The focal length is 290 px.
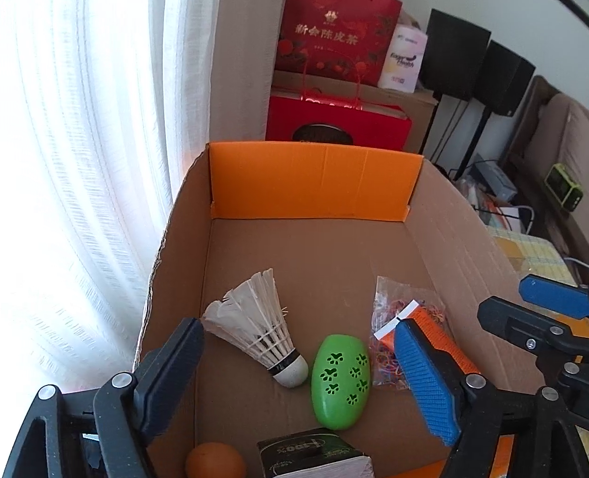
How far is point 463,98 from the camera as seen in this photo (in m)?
0.62

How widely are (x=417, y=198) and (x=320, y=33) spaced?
38.5cm

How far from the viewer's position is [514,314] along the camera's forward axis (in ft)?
0.35

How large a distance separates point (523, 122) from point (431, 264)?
1.00m

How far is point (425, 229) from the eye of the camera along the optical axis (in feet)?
1.01

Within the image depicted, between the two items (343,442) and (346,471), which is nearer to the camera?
(346,471)

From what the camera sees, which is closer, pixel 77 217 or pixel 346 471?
pixel 346 471

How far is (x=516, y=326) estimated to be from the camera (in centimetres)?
10.5

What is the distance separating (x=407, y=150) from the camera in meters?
0.64

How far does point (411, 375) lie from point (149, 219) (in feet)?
0.89

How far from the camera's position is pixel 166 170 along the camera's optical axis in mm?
241

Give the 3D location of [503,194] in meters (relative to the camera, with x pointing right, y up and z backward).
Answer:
(0.710, 0.156, -0.796)

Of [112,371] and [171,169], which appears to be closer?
[171,169]

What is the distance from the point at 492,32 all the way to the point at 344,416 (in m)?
1.14

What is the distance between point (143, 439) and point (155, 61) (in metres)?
0.23

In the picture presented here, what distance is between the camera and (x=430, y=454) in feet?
0.54

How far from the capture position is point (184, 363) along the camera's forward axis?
83mm

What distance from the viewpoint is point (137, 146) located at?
0.688ft

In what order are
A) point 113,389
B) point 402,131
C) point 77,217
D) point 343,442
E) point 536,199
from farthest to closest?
point 536,199 → point 402,131 → point 77,217 → point 343,442 → point 113,389

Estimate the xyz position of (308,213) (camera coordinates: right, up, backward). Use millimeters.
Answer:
(16, 29, -329)

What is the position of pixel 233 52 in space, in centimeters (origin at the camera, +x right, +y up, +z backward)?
(-7.8, 24.0, -31.2)

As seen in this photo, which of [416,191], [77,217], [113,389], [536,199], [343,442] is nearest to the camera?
[113,389]

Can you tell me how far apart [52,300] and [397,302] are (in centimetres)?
32.5
